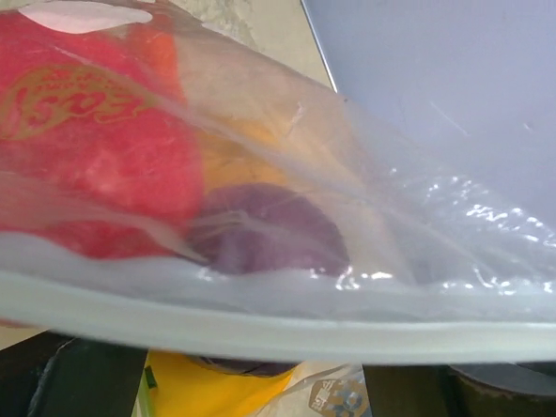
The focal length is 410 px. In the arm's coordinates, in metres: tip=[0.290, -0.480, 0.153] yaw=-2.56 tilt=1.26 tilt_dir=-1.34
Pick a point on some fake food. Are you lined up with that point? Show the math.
Fake food: at (49, 140)
Spot straight below the gripper: (91, 309)
Offset right in the picture ~ -0.055 m
Offset up in the picture ~ 0.067 m
Picture right, in the arm's axes = (cos(yaw), sin(yaw)) = (cos(-2.56), sin(-2.56)) = (-0.836, -0.549)
Picture up, in the arm's axes = (-sin(yaw), cos(yaw)) = (0.549, -0.836)
Move = offset right * picture right + offset up * picture up = -0.055 * (-0.836, -0.549) + 0.067 * (0.549, -0.836) = (0.083, -0.026) m
New position = tip + move = (0.290, -0.480) + (0.083, -0.026) = (0.373, -0.506) m
Length of the move = sqrt(0.083**2 + (-0.026)**2) = 0.087 m
Lined up (within 0.02 m)? 0.087 >= 0.02, so no
